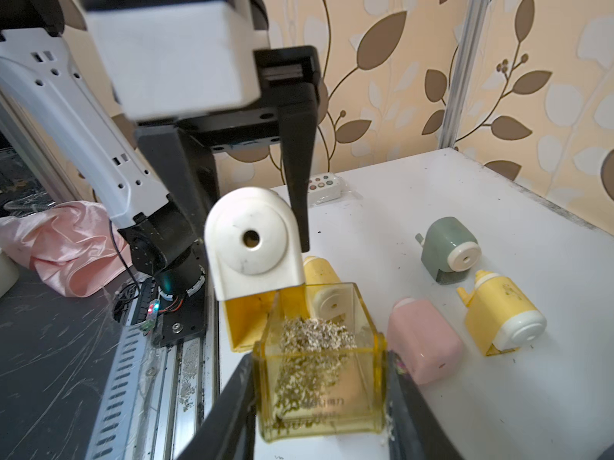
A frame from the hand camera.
Who is nearer to the camera, the pencil sharpener tray at pixel <318, 398> or the yellow sharpener at pixel <500, 315>?
Answer: the pencil sharpener tray
Give me the depth of the green sharpener at pixel <449, 249>. I need it in cm. Roughly is fine.
Answer: roughly 36 centimetres
Depth to the spot at <38, 308>, please. I need it in cm. Roughly is fine.
Answer: roughly 45 centimetres
From the camera's point of view, how much farther is the spot at <233, 356> than the pink sharpener at pixel <424, 343>, in cm? Roughly is fine.
Answer: roughly 9 centimetres
